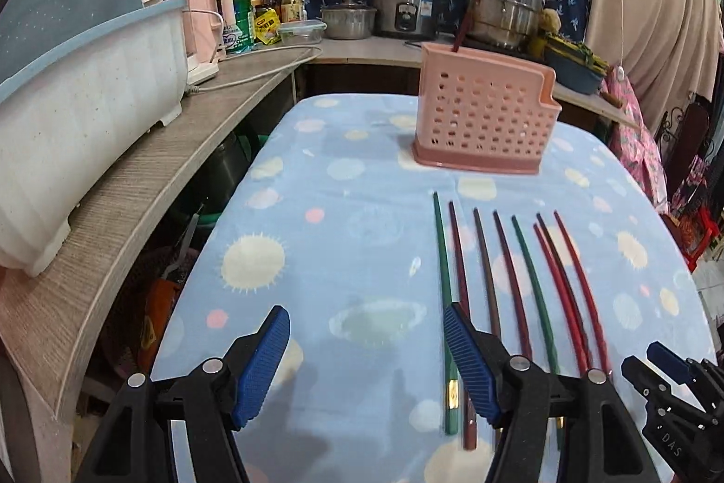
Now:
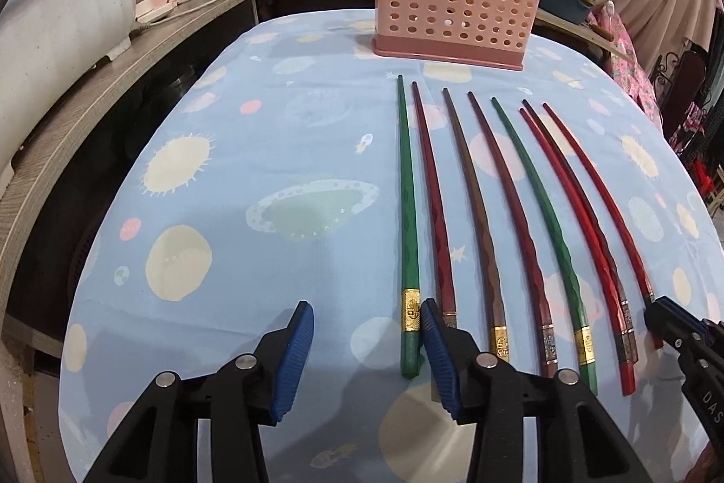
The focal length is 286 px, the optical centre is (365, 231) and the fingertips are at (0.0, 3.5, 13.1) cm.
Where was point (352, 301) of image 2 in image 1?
[410, 392]
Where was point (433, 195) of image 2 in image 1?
[465, 311]
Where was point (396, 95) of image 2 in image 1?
[436, 216]
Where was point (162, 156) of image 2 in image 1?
[236, 252]
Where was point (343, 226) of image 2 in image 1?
[403, 338]
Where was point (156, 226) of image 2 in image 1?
[244, 321]
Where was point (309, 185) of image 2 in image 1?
[375, 303]
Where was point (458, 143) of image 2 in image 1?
[484, 265]
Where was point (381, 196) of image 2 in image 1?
[428, 314]
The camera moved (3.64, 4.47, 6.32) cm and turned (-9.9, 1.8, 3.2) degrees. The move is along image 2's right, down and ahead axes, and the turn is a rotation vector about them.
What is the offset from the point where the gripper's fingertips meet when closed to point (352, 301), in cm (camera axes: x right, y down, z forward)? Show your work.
Same point in image 1: (410, 392)
Lens distortion: too large to triangulate
Depth by eye ≈ 13.0 cm
Right of the camera = (x - centre x) * depth / focal length = (352 - 365) * 13.0 / 286 = -0.6 cm
Down from the camera = (y - centre y) * depth / focal length = (301 - 231) * 13.0 / 286 = 3.2 cm
From the fingertips = (right, down, depth) - fingertips = (-0.6, 3.2, 13.0) - (0.0, 3.5, 13.1) = (-0.6, -0.3, -0.1) cm
Between the fingers? yes
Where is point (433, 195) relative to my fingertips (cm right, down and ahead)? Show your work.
Same point in image 1: (465, 311)
Lens distortion: too large to triangulate
Depth by eye ≈ 16.1 cm
Right of the camera = (x - centre x) * depth / focal length = (433 - 365) * 16.1 / 286 = 3.8 cm
Down from the camera = (y - centre y) * depth / focal length = (195 - 231) * 16.1 / 286 = -2.0 cm
From the fingertips = (right, down, depth) - fingertips = (3.8, -2.0, 16.1) - (0.0, 3.5, 13.1) = (3.8, -5.5, 3.0) cm
Between the fingers? no
